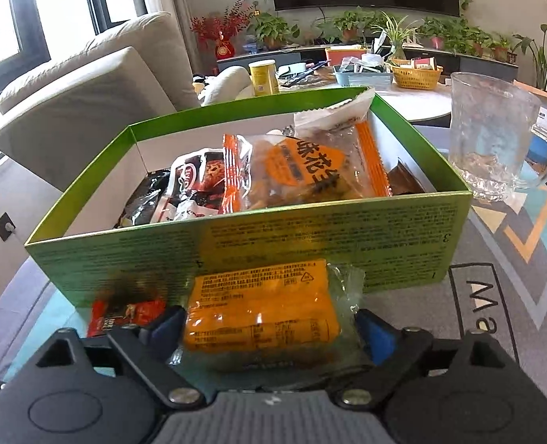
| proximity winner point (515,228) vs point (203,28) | point (515,228) |
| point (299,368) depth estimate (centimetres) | 13 |
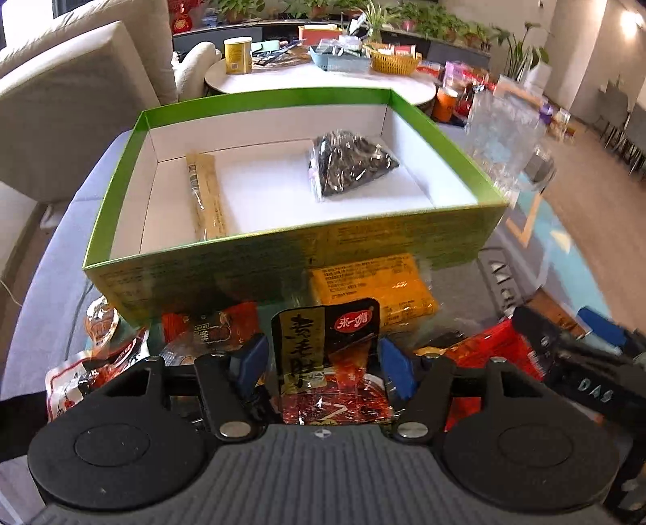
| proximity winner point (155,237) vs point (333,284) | point (333,284) |
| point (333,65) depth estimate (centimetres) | 76 |
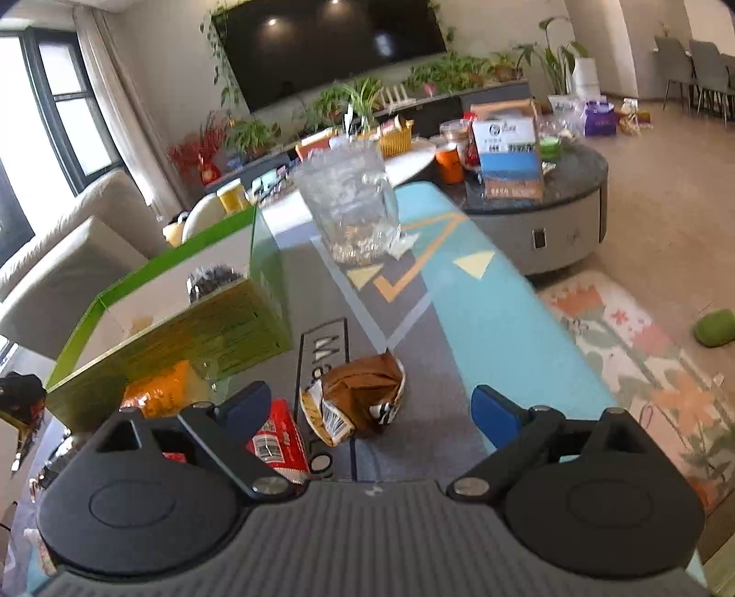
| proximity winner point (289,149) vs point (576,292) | point (576,292) |
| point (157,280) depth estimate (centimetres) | 39 |
